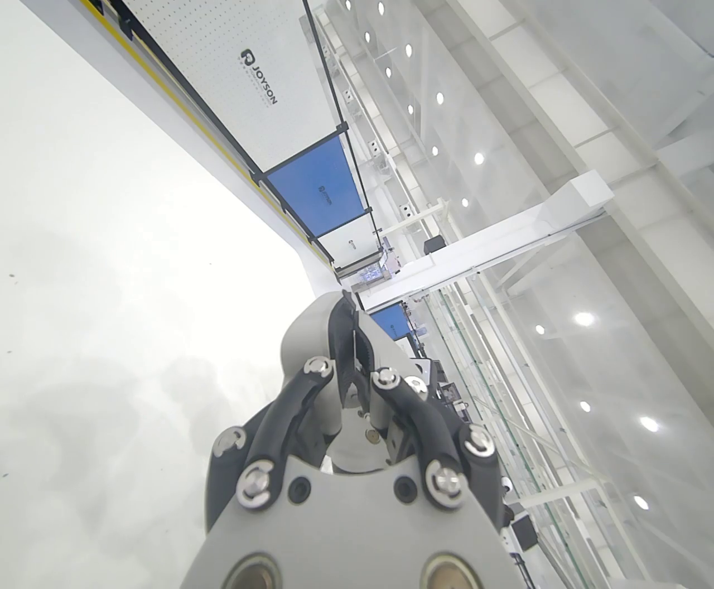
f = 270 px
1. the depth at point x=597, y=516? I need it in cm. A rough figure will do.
416 cm
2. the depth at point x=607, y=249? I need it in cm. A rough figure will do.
310 cm
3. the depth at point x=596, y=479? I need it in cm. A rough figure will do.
412 cm
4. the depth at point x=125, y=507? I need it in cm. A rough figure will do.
15 cm
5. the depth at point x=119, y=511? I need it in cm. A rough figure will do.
15 cm
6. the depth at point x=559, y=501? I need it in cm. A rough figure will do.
462 cm
